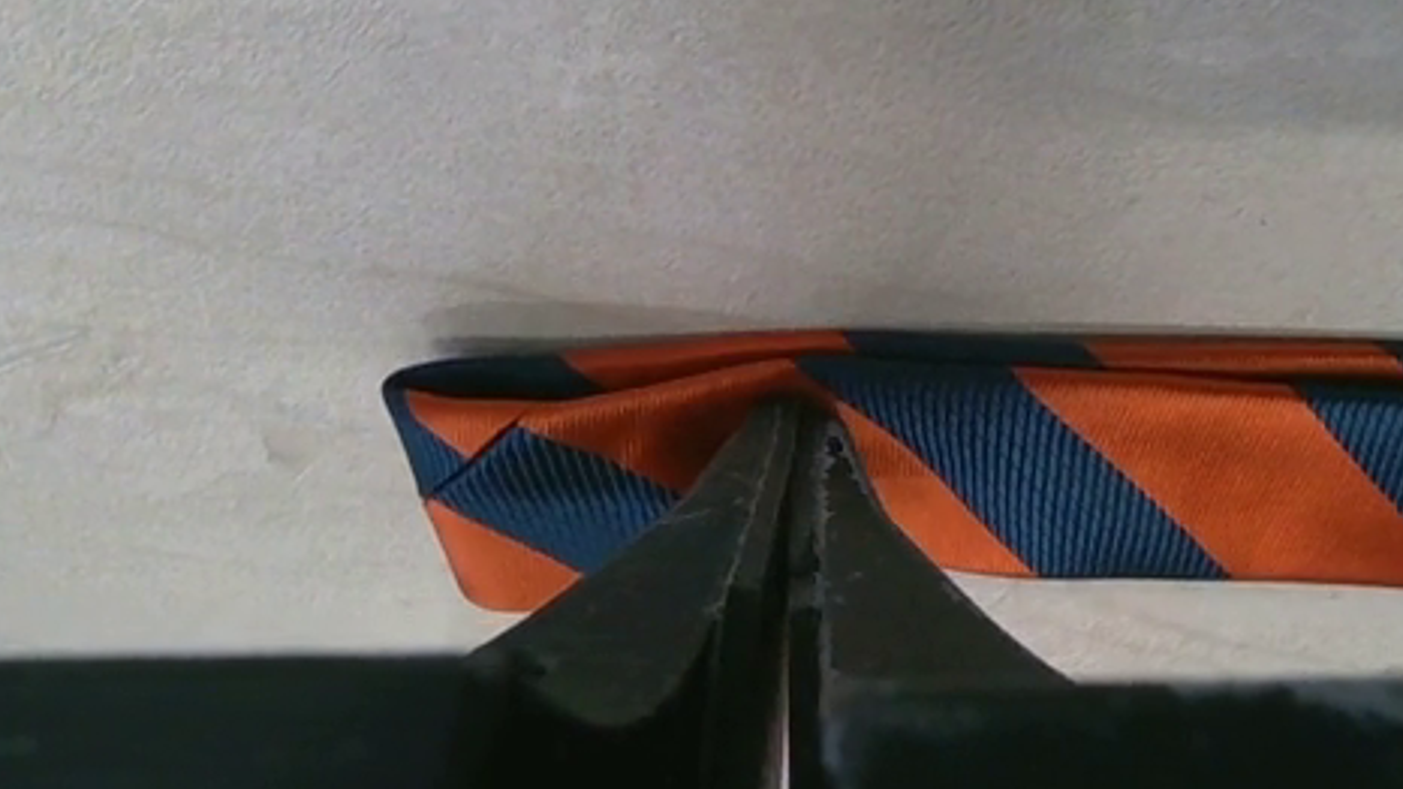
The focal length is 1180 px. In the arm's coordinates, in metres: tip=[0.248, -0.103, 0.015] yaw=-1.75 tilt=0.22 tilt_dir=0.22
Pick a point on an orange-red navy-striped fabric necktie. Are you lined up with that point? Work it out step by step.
Orange-red navy-striped fabric necktie: at (1401, 462)
Spot straight below the gripper: (804, 399)
Offset right in the picture ≈ 0.075 m
Offset up in the picture ≈ 0.002 m
Picture right, in the arm's axes = (cos(yaw), sin(yaw)) = (cos(-1.75), sin(-1.75)) = (-0.178, -0.984)
Picture up, in the arm's axes = (-sin(yaw), cos(yaw)) = (0.984, -0.178)
Move = offset right × picture right + offset up × picture up = 0.075 × (-0.178, -0.984) + 0.002 × (0.984, -0.178) = (-0.011, -0.074) m
New position = tip + move = (0.248, -0.103) + (-0.011, -0.074) = (0.237, -0.177) m
Distance to move = √((-0.011)² + (-0.074)²) = 0.075 m
Lined up (within 0.02 m)? 0.075 ≥ 0.02, so no
